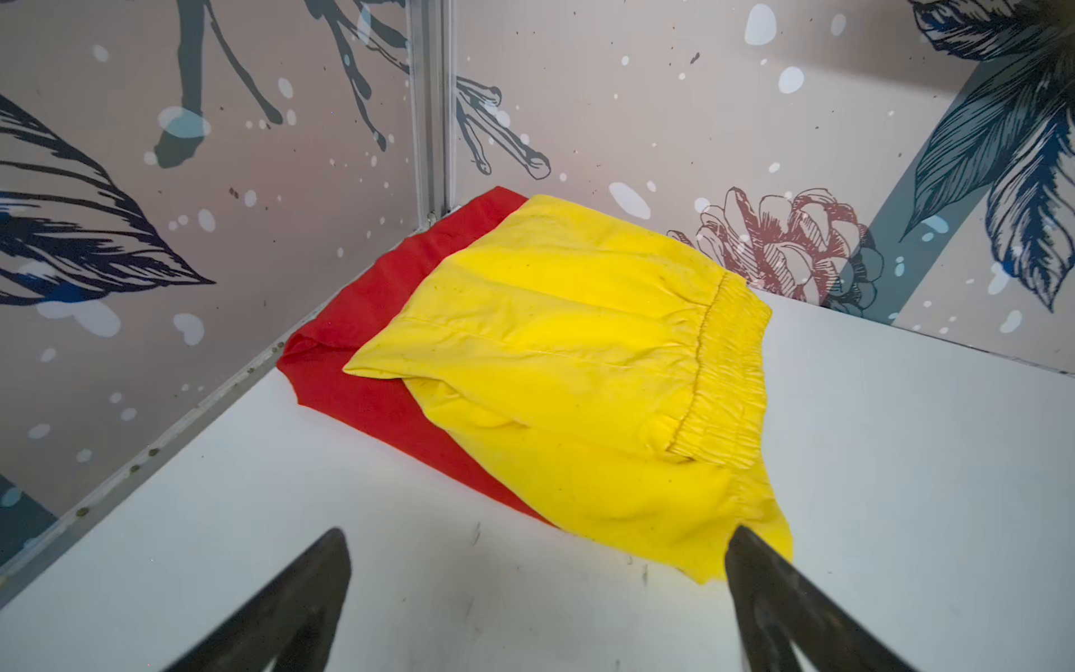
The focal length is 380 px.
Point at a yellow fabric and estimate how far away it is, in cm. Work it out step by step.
Pixel: (573, 344)
Opposite edges: (450, 256), (771, 491)
Size in the image = √((771 − 450)² + (491 − 256)²) = 398 px
True size ≈ 28.2 cm
Depth = focal length × true size ÷ size in the image = 380 × 28.2 ÷ 398 = 26.9 cm
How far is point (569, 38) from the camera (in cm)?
42.7
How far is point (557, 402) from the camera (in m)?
0.213
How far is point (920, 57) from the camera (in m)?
0.365
